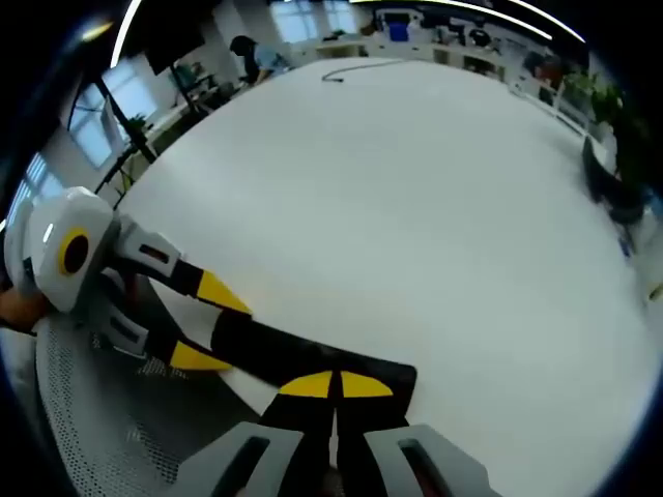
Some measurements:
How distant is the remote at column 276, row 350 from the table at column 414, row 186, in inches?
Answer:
roughly 8 inches
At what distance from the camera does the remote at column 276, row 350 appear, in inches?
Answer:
roughly 5 inches
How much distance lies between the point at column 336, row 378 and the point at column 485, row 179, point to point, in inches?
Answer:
roughly 10 inches
